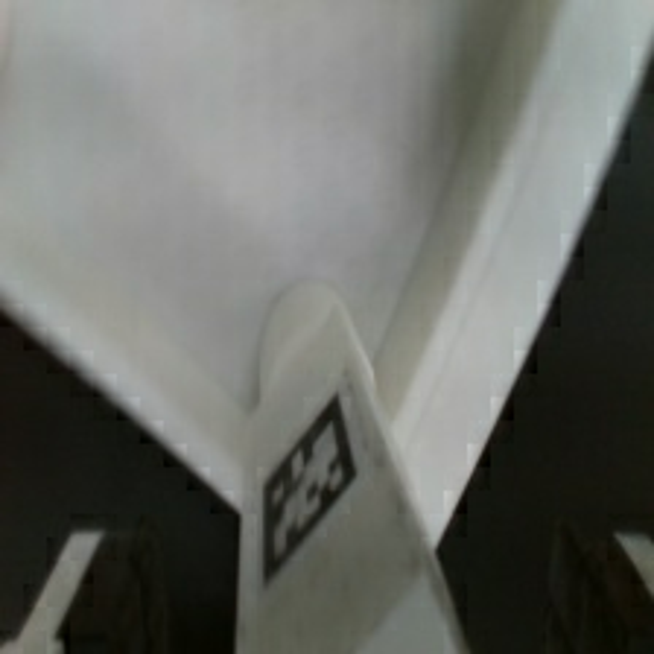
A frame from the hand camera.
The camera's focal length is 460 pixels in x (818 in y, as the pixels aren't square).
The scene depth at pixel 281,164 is 14 cm.
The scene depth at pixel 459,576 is 18 cm.
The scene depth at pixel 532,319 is 14 cm.
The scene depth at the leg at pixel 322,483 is 9 cm.
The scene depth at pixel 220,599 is 16 cm.
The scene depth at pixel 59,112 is 13 cm.
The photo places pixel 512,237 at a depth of 13 cm.
